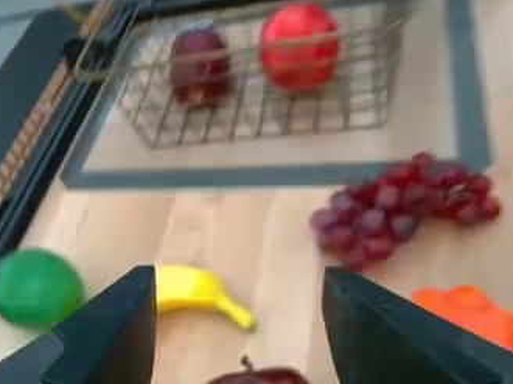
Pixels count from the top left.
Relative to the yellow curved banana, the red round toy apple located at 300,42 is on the right in the image.
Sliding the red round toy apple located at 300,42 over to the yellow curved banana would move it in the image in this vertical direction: down.
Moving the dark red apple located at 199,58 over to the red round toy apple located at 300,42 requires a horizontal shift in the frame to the right.
